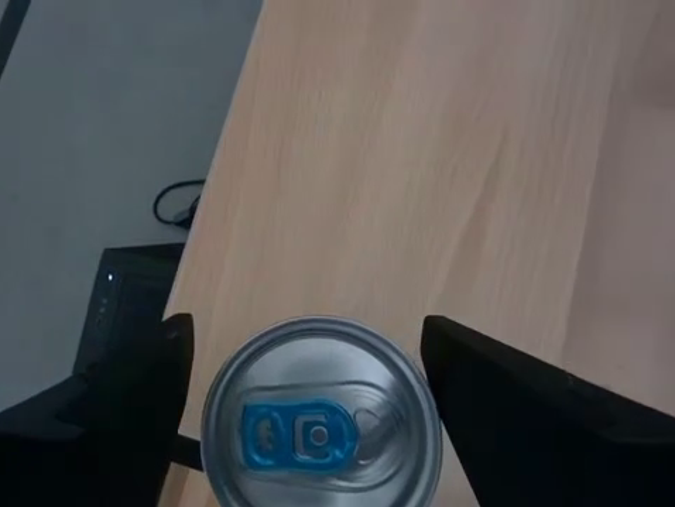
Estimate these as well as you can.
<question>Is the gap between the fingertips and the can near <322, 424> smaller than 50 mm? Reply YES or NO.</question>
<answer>YES.</answer>
